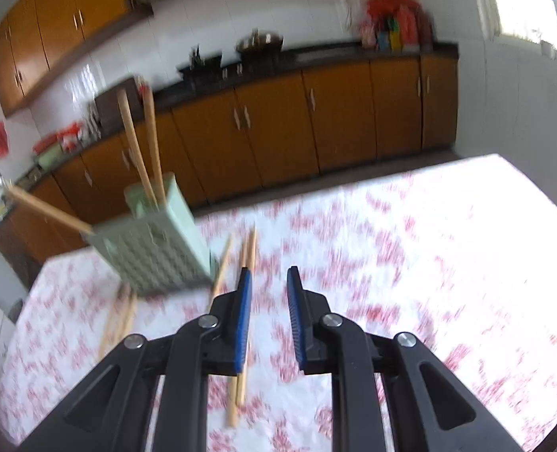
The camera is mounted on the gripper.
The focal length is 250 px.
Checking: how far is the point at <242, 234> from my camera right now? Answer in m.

About 0.38 m.

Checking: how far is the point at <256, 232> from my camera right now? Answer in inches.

Around 15 in.

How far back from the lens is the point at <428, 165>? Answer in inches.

The camera is 57 in from the point at <428, 165>.

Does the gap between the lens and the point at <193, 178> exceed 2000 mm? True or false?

false

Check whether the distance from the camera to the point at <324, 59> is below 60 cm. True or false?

false

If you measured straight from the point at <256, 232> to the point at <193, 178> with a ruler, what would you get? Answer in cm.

I'd say 122 cm.

